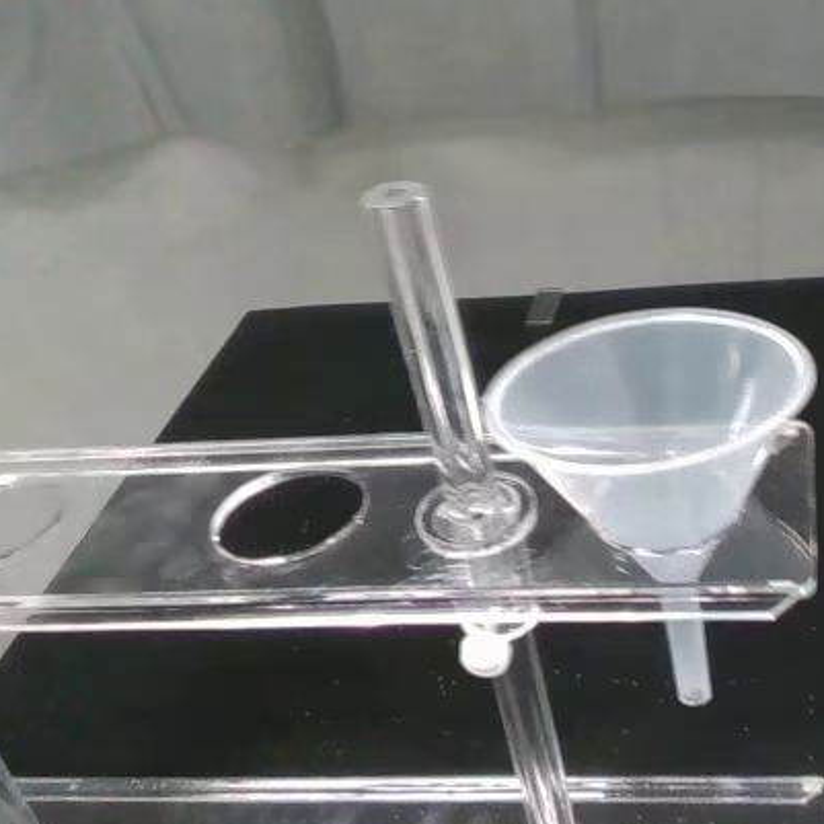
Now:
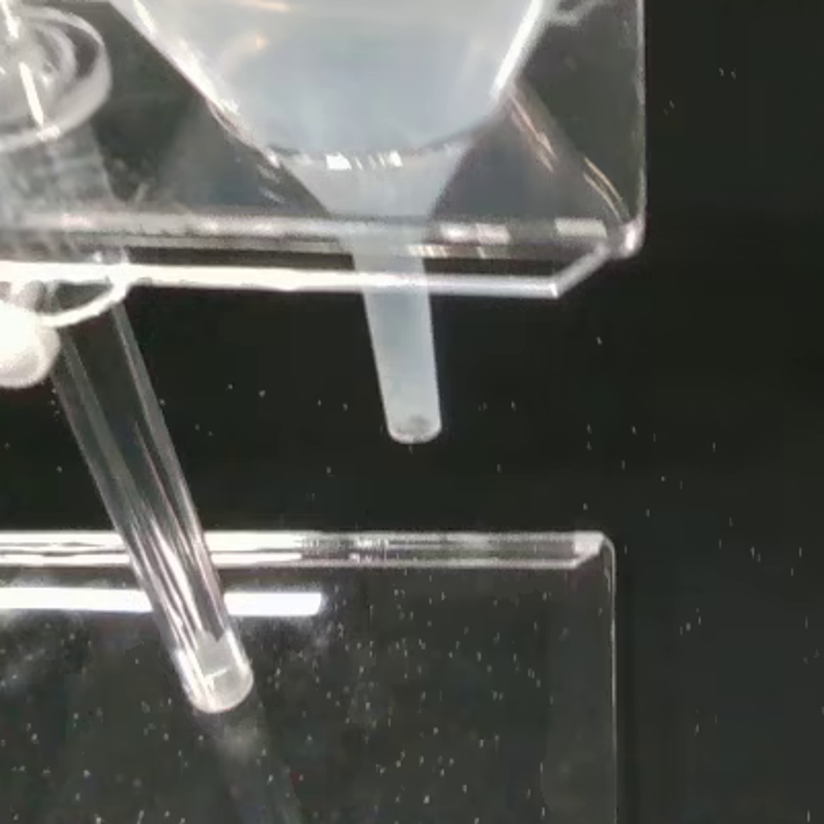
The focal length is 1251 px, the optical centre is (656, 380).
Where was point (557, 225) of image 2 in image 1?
[769, 583]
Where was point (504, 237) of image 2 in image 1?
[742, 590]
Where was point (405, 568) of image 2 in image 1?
[685, 803]
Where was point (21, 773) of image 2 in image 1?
out of view
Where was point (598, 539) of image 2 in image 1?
[821, 782]
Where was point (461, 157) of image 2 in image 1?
[717, 545]
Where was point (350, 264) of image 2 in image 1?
[660, 606]
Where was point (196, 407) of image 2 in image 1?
hidden
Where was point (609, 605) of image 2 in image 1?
out of view
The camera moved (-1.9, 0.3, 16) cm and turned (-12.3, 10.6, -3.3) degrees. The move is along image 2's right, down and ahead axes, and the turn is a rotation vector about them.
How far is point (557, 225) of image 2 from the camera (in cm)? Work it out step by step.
Same point in image 1: (769, 583)
Lens distortion: small
Without the rotation = (769, 583) rotated by (12.3, -10.6, 3.3) degrees = (532, 311)
Parallax in y = 311 - 225 = 86 px
Pixels from centre = 311 - 380 = -69 px
Depth = (focal length * move down - pixels from centre * move ahead) / parallax = (1251 * 0.3 - (-69) * 16) / 86 = (375.3 - (-1104)) / 86 = 1479.3 / 86 = 17.2 cm
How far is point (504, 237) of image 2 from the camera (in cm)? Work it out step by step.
Same point in image 1: (742, 590)
Lens distortion: small
Without the rotation = (742, 590) rotated by (12.3, -10.6, 3.3) degrees = (505, 317)
Parallax in y = 317 - 237 = 80 px
Pixels from centre = 317 - 380 = -63 px
Depth = (focal length * move down - pixels from centre * move ahead) / parallax = (1251 * 0.3 - (-63) * 16) / 80 = (375.3 - (-1008)) / 80 = 1383.3 / 80 = 17.3 cm
